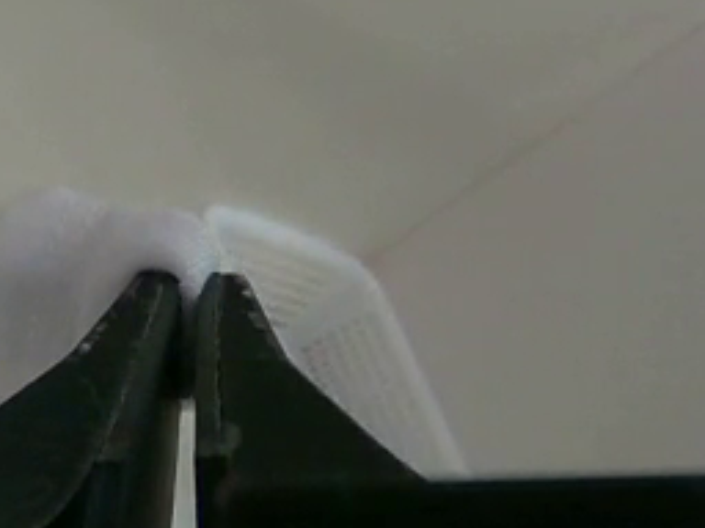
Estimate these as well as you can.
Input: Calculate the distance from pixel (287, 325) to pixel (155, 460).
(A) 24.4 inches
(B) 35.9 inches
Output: (B) 35.9 inches
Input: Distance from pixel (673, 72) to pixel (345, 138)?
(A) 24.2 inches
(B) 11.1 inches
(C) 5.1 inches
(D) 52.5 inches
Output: (B) 11.1 inches
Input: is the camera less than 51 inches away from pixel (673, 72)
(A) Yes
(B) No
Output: (A) Yes
